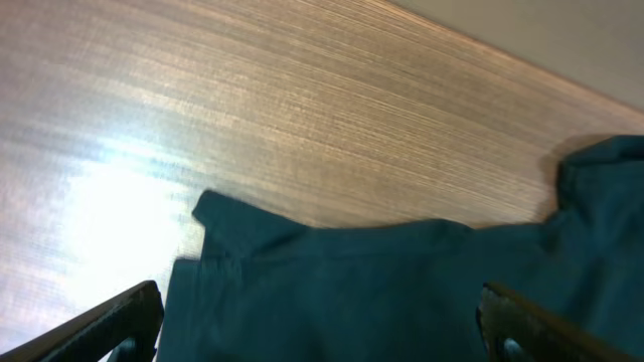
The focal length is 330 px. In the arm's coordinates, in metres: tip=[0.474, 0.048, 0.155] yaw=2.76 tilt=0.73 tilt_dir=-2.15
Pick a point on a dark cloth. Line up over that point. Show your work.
Dark cloth: at (296, 292)
Where the gripper would land: (283, 279)
Offset right in the picture ~ 0.010 m
Offset up in the picture ~ -0.009 m
Picture right, in the arm's axes = (cos(yaw), sin(yaw)) = (cos(2.76), sin(2.76)) = (-0.928, 0.372)
Picture up, in the arm's axes = (-sin(yaw), cos(yaw)) = (-0.372, -0.928)
Move = offset right * picture right + offset up * picture up = 0.010 * (-0.928, 0.372) + (-0.009) * (-0.372, -0.928) = (-0.006, 0.012) m
Goal = tip + move = (0.474, 0.048) + (-0.006, 0.012) = (0.468, 0.060) m
Distance to move = sqrt((-0.006)**2 + 0.012**2) = 0.013 m
Already lined up (within 0.02 m)? 0.013 < 0.02, so yes
